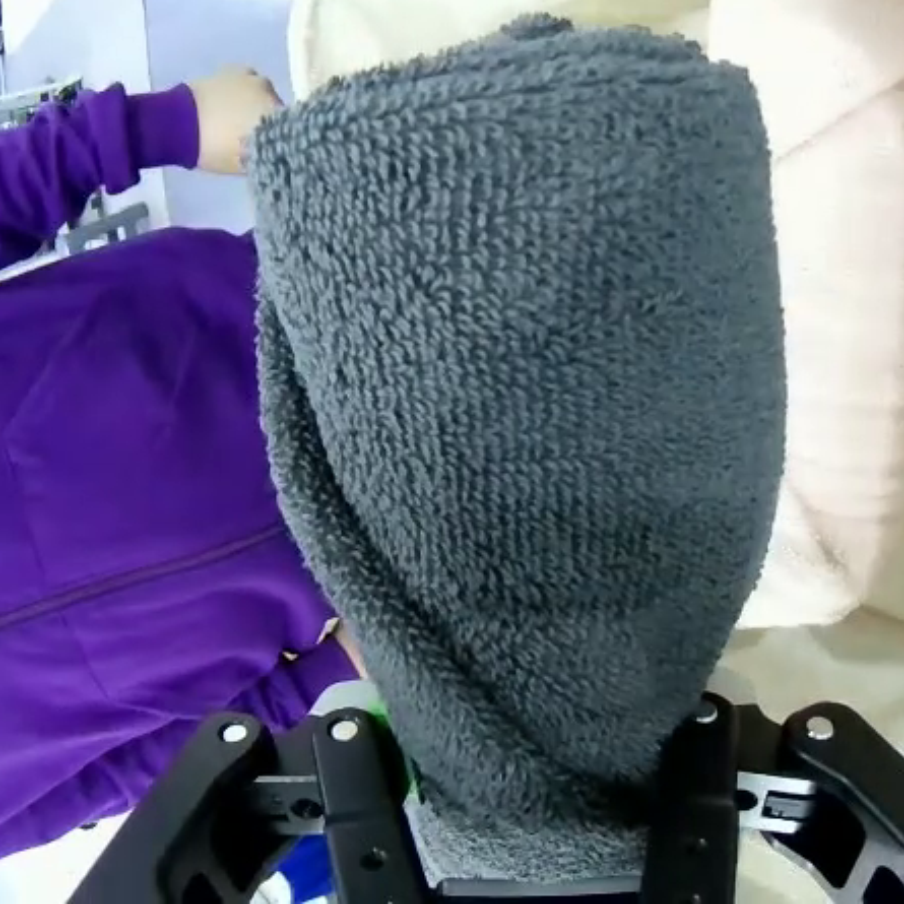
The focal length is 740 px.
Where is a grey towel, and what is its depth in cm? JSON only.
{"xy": [523, 376], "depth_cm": 7.6}
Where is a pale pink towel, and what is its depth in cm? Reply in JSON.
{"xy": [852, 49], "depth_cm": 16.3}
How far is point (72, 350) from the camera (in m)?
0.412
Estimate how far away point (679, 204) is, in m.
0.074
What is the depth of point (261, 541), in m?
0.491
